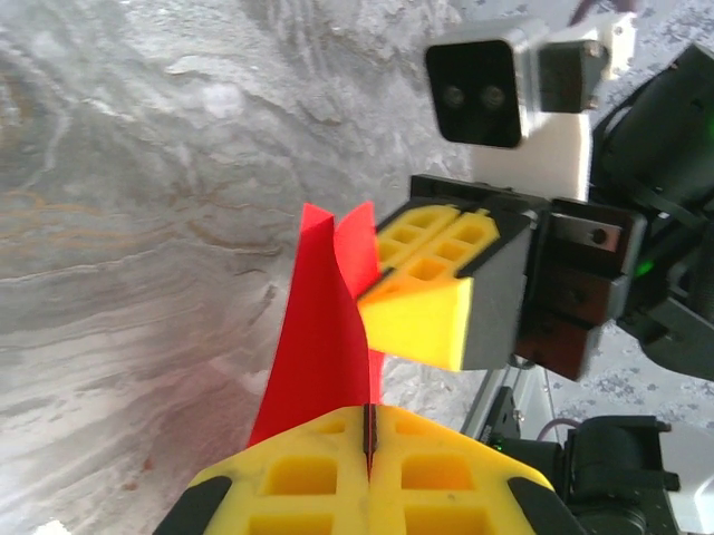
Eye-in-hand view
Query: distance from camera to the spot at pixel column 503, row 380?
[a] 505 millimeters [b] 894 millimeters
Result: [a]
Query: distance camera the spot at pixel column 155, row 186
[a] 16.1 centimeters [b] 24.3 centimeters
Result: [a]
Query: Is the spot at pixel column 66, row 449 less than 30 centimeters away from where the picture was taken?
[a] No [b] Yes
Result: [b]
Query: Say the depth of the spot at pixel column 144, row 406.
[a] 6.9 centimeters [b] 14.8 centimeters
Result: [b]
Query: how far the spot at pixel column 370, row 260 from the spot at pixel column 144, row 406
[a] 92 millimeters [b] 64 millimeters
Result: [a]
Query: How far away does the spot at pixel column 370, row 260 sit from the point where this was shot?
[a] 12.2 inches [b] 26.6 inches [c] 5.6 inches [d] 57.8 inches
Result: [c]
